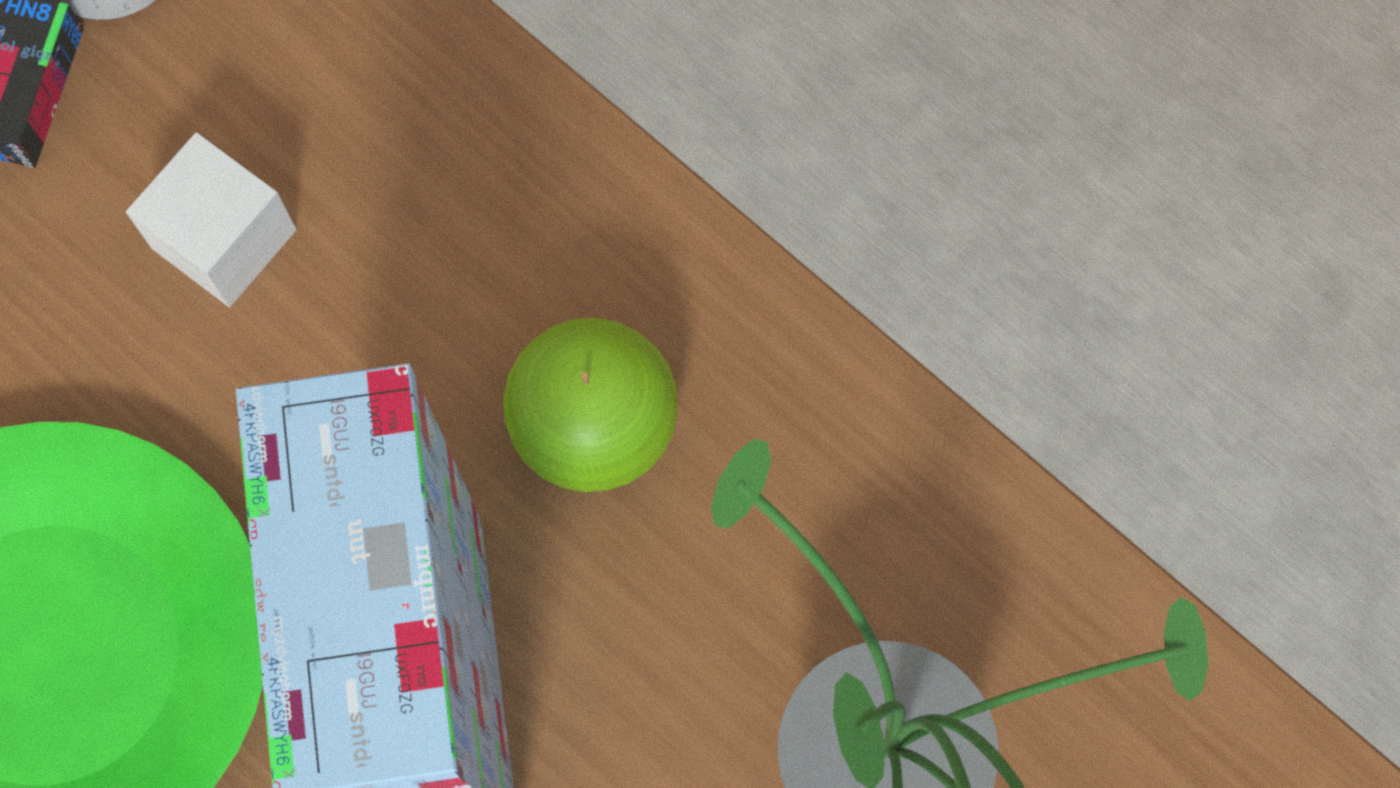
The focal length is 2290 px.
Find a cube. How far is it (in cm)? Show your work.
Location: (212, 219)
Edge pixels: (160, 173), (265, 264)
Apparent span = √((265 - 160)² + (264 - 173)²) = 139 px
Real span ≈ 6.4 cm
Depth = focal length · real span / apparent span = 2290 · 6.4 / 139 = 105.4 cm
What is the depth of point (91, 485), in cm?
103.9
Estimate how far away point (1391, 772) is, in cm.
100.6
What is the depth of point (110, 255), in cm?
108.2
